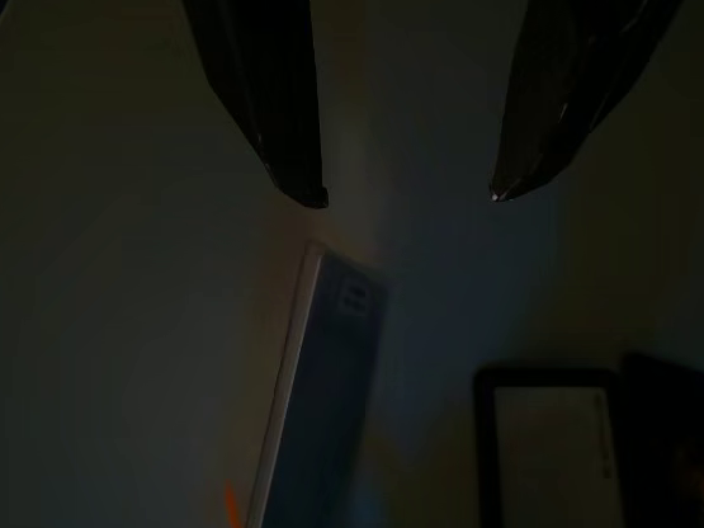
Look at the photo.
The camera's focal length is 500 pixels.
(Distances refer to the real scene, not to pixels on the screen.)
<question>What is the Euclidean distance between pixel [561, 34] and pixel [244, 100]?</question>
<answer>around 4.6 cm</answer>
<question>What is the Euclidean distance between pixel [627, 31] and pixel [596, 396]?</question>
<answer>around 18.3 cm</answer>
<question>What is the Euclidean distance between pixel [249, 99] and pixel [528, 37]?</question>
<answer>around 4.8 cm</answer>
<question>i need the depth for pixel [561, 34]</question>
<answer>around 7.1 cm</answer>
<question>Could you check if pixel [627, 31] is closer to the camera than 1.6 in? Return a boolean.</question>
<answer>false</answer>
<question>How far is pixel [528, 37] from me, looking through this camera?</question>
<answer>around 8.4 cm</answer>
